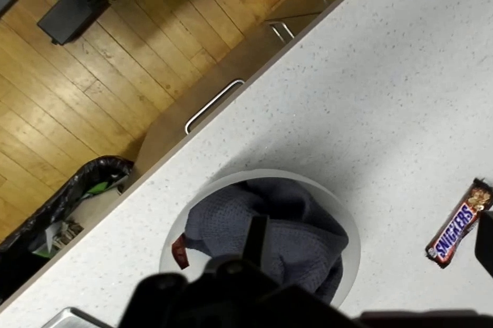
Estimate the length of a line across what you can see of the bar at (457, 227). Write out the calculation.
Physical size ≈ 12.4 cm
Edges: (434, 261), (488, 184)
Size in pixels = √((488 - 434)² + (261 - 184)²) = 94 px
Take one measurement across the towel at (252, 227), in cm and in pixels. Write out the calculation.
Physical size ≈ 15.4 cm
Edges: (189, 212), (343, 249)
Size in pixels = √((343 - 189)² + (249 - 212)²) = 158 px
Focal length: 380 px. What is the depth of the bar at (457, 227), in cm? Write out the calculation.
Distance = focal length × physical size / size in pixels = 380 × 12.4 / 94 = 50.1 cm
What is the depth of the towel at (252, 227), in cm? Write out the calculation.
Distance = focal length × physical size / size in pixels = 380 × 15.4 / 158 = 37.0 cm
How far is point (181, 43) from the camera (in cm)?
115.4
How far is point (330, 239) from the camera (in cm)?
35.2
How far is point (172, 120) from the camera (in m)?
0.895
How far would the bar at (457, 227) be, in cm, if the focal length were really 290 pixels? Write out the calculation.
Distance = focal length × physical size / size in pixels = 290 × 12.4 / 94 = 38.3 cm
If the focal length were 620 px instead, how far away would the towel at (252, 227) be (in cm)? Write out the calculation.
Distance = focal length × physical size / size in pixels = 620 × 15.4 / 158 = 60.4 cm
